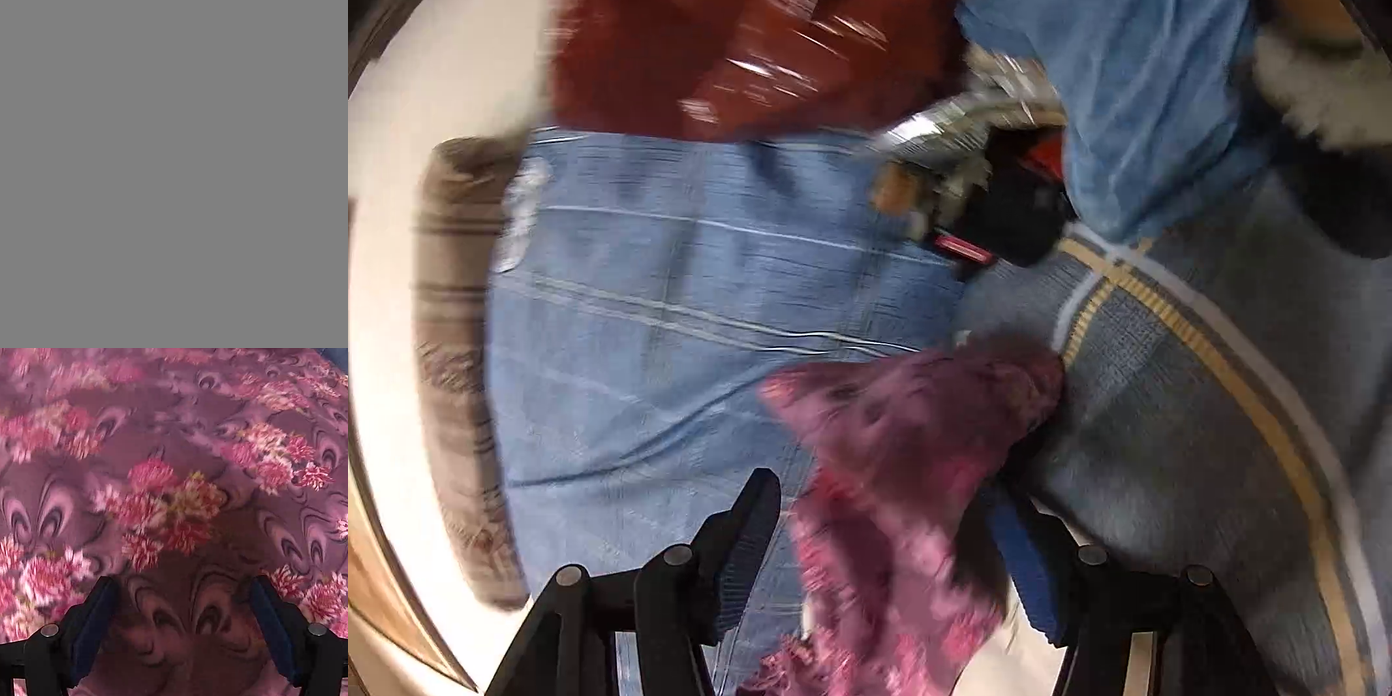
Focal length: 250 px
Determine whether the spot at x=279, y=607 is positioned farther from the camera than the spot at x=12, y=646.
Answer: yep
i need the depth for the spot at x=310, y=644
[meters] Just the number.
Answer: 0.065
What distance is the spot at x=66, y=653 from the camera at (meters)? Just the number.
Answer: 0.065
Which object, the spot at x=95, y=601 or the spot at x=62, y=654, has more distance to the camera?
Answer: spot at x=95, y=601
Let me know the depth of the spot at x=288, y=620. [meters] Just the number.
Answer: 0.077
